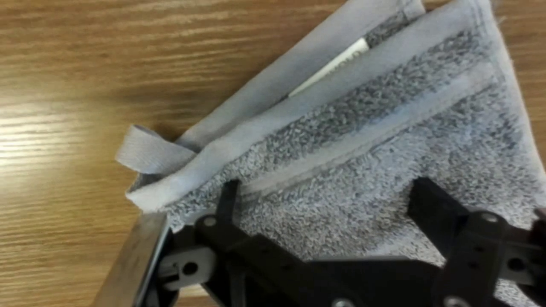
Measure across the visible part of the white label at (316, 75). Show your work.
Physical span ~ 4.2 cm
Opposite edges: (288, 94), (366, 42)
Span in the image = sqrt((366 - 288)**2 + (94 - 42)**2) = 94 px
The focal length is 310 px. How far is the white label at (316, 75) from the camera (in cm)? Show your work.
Distance from the camera = focal length * physical span / span in the image = 310 * 4.2 / 94 = 13.9 cm
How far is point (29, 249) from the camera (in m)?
0.188
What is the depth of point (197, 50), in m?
0.145
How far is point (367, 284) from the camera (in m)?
0.086
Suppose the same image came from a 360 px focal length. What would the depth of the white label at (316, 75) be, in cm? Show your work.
Distance from the camera = focal length * physical span / span in the image = 360 * 4.2 / 94 = 16.1 cm
